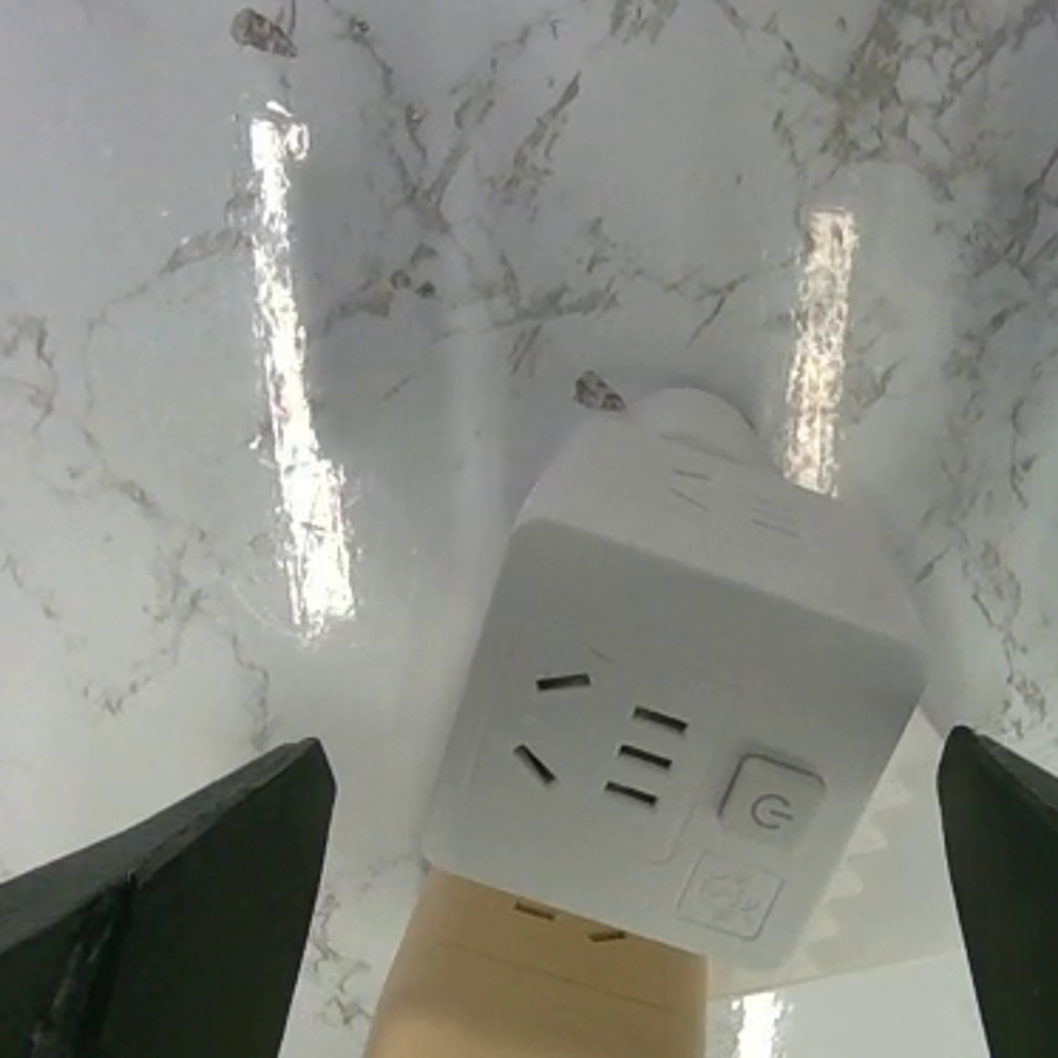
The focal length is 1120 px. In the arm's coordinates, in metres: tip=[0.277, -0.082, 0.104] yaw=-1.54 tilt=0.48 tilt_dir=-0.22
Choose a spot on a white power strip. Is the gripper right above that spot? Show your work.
White power strip: pixel (693, 693)
Where the gripper would land: (626, 748)
Gap right in the image ≈ 0.009 m
Gap up in the image ≈ 0.008 m
Image right, in the arm's axes = (cos(yaw), sin(yaw)) = (cos(-1.54), sin(-1.54)) = (0.031, -1.000)
Image up, in the arm's axes = (-sin(yaw), cos(yaw)) = (1.000, 0.031)
Move = gap right · image right + gap up · image up = 0.009 · (0.031, -1.000) + 0.008 · (1.000, 0.031) = (0.008, -0.009) m
New position = tip + move = (0.277, -0.082) + (0.008, -0.009) = (0.285, -0.091) m
Length of the move = √(0.008² + (-0.009)²) = 0.012 m
Lined up (within 0.02 m)? 0.012 < 0.02, so yes
